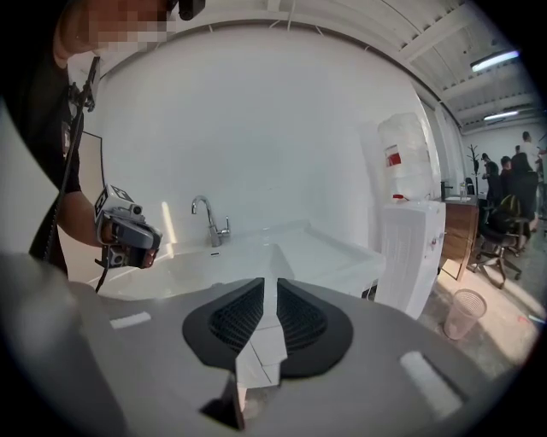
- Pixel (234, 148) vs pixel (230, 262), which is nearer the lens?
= pixel (230, 262)
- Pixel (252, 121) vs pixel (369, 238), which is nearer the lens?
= pixel (252, 121)
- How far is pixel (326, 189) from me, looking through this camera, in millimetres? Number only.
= 748
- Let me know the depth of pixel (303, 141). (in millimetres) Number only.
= 707
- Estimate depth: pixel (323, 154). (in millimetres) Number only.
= 726
